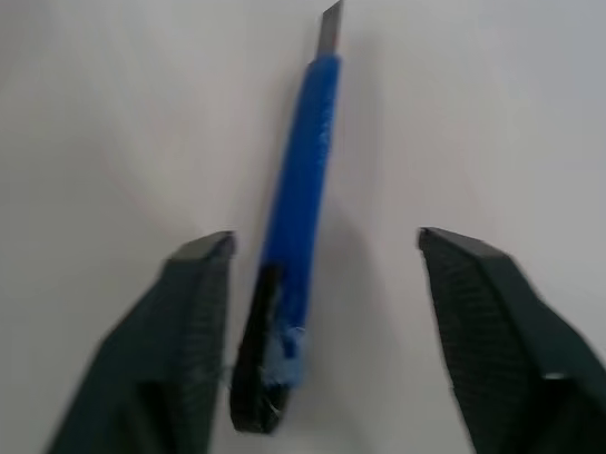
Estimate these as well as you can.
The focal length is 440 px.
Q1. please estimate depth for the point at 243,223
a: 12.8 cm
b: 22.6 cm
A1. a

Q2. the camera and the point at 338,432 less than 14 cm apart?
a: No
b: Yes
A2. b

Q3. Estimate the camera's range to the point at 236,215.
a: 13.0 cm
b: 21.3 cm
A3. a

